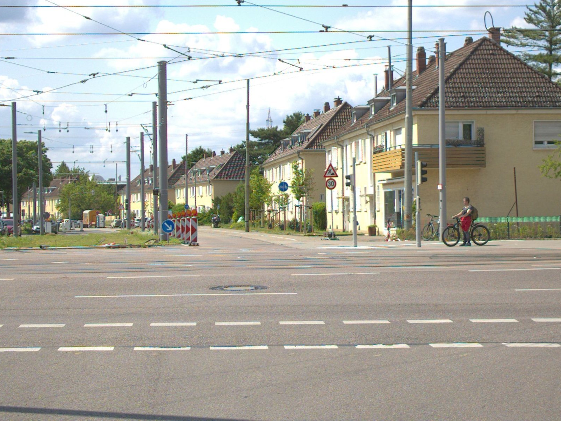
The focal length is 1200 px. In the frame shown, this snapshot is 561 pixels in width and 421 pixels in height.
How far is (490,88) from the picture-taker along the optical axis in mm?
60145

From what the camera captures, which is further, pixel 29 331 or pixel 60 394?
pixel 29 331

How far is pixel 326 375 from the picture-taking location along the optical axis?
9.95 metres

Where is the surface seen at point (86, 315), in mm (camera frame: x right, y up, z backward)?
(-2270, -1222, -14091)

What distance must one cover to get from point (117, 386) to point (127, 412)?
97 cm

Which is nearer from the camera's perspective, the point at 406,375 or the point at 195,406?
the point at 195,406

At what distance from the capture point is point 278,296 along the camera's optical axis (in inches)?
632

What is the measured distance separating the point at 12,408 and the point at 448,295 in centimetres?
879

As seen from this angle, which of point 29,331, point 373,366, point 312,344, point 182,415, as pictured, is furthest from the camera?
point 29,331

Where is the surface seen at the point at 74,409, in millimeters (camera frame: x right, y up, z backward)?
(-1440, -1378, -8400)

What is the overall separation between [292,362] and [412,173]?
52608 mm

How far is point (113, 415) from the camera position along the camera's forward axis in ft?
26.9

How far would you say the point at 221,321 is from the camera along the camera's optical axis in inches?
525

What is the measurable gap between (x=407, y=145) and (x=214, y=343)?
53551 mm

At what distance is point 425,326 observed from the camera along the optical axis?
42.3ft

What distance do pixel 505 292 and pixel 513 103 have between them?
44391 mm

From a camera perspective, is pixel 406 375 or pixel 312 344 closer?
pixel 406 375

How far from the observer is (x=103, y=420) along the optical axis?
805cm

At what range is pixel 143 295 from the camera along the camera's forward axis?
53.7 ft

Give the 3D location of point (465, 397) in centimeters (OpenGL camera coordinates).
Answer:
(137, -138, -891)

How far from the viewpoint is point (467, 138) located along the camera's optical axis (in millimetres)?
58419

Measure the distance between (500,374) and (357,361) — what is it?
4.41 ft

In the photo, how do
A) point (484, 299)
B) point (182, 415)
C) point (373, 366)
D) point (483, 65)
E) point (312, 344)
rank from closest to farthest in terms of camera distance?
point (182, 415)
point (373, 366)
point (312, 344)
point (484, 299)
point (483, 65)
